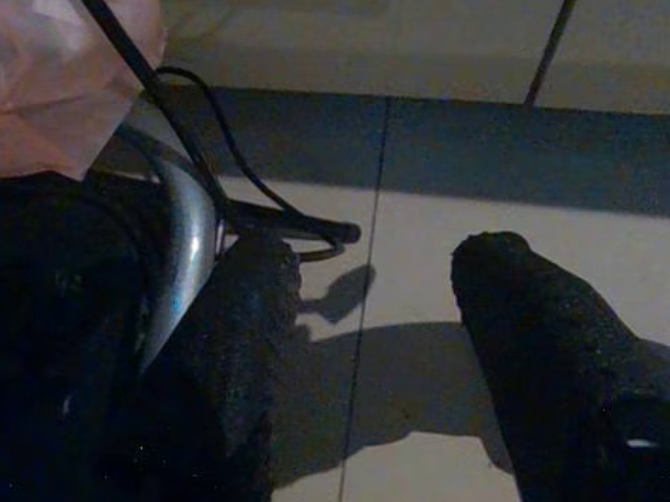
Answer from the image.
Which object lies further away from the lens, the point at 320,208 or the point at 536,306?
The point at 320,208.
Does the point at 474,262 lie farther from the camera than the point at 307,489?
No.
How much distance separates the camera from the point at 344,354?
65.4 centimetres.
How far is it from the point at 536,306 over to the point at 474,262?
2.3 centimetres.
please estimate depth for the point at 229,438
6.3 centimetres.
